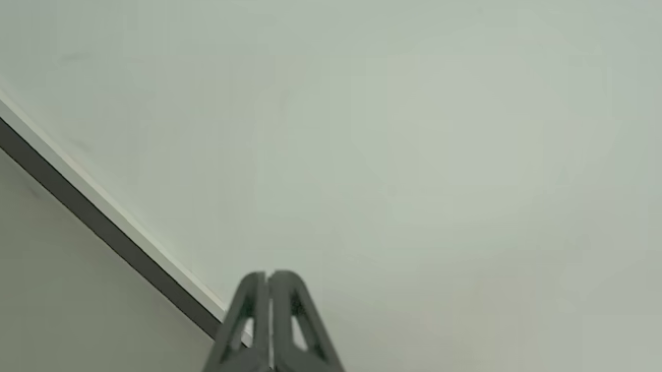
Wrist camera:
the point at (398, 13) distance to camera ... 61.9 cm.
the point at (549, 47) to the point at (414, 61) straight line ... 15.7 cm.
camera depth of the point at (167, 328) ... 77.4 cm.
the point at (407, 133) z distance from camera ... 69.1 cm.
the point at (259, 66) camera range ... 63.8 cm.
direct distance the point at (609, 22)–the point at (167, 328) ... 73.5 cm.
the point at (549, 47) z-depth ... 64.7 cm.
estimated 3D distance, the point at (259, 66) to the point at (407, 133) ... 21.3 cm.
